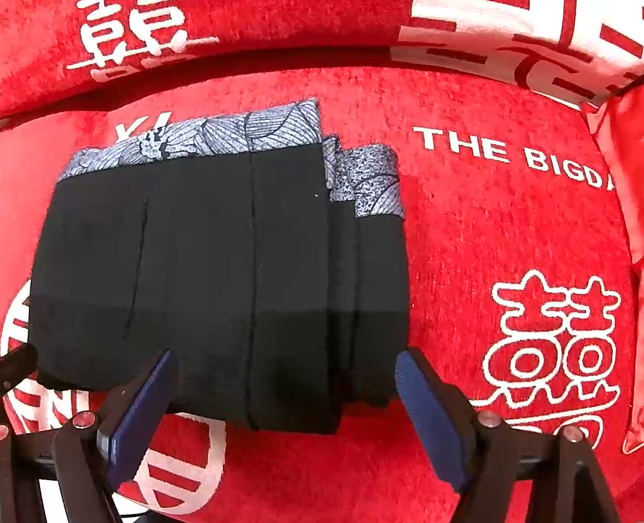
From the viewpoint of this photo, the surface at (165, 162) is nineteen centimetres away.
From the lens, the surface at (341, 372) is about sixteen centimetres away.
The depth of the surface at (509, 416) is twenty centimetres.
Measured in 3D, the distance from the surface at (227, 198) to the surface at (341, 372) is eleven centimetres.
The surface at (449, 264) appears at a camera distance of twenty-three centimetres.
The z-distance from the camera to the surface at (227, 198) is eighteen centimetres.
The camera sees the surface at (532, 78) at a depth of thirty centimetres.
